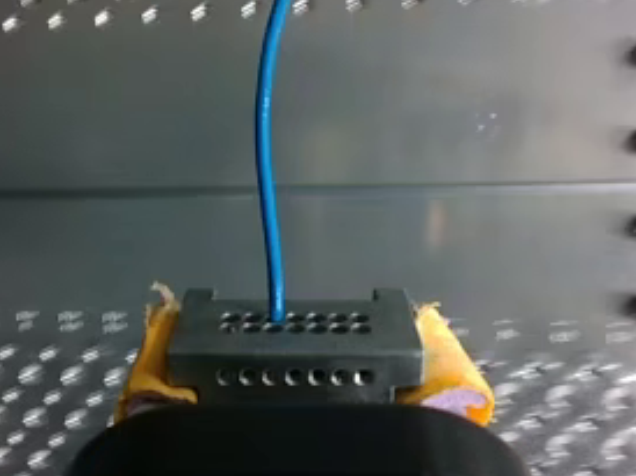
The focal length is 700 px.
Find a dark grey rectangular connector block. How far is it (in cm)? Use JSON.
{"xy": [340, 354], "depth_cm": 11.5}
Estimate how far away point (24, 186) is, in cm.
29.4
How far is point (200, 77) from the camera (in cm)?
27.2
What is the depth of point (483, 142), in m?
0.256
